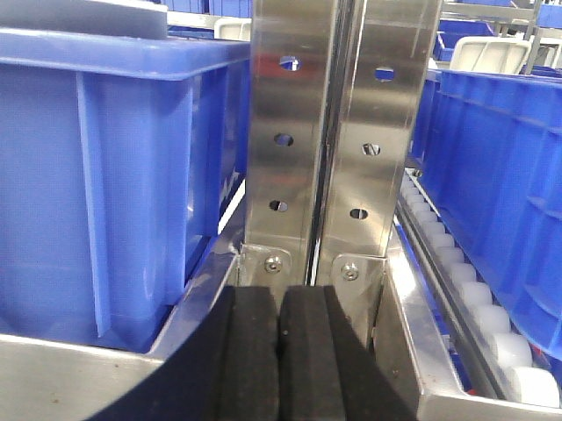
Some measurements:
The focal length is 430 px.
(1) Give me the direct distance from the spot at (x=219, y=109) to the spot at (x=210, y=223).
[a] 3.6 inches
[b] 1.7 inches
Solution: [a]
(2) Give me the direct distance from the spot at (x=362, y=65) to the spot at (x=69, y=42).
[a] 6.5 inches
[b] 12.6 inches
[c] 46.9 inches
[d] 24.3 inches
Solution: [a]
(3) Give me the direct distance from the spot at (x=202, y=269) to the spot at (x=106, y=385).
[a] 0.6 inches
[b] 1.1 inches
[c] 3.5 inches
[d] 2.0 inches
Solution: [c]
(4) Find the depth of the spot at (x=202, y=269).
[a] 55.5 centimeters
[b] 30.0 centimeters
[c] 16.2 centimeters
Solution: [b]
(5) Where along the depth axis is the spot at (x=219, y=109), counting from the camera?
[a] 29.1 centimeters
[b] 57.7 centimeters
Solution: [a]
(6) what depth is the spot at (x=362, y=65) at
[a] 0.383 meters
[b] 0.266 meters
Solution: [b]
